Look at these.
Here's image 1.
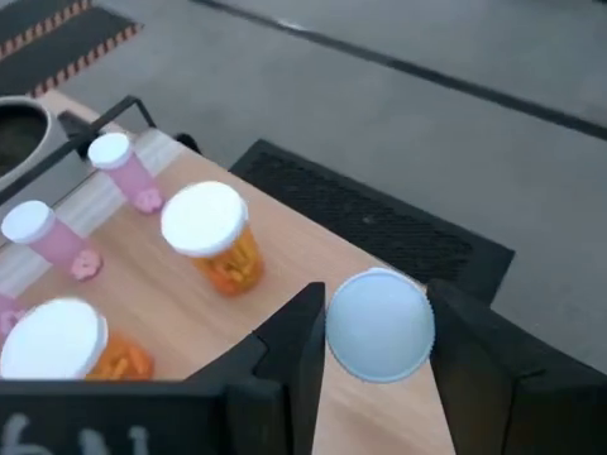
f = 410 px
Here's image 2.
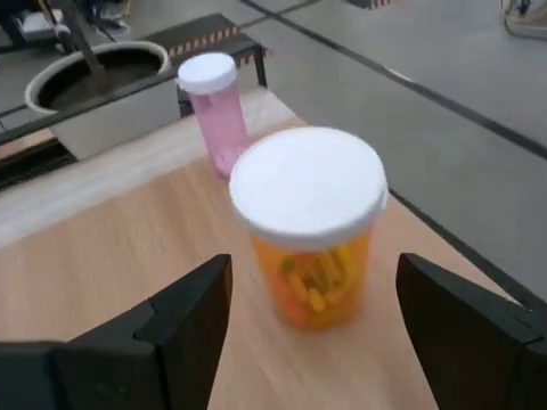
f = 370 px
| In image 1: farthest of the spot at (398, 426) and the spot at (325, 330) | The spot at (398, 426) |
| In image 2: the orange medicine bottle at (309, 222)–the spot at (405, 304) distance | 3.6 cm |
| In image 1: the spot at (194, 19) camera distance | 204.2 cm |
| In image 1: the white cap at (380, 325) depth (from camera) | 9.2 cm |
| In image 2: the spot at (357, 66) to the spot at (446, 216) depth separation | 70.7 cm |
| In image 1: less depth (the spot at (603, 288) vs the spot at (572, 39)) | The spot at (603, 288) |
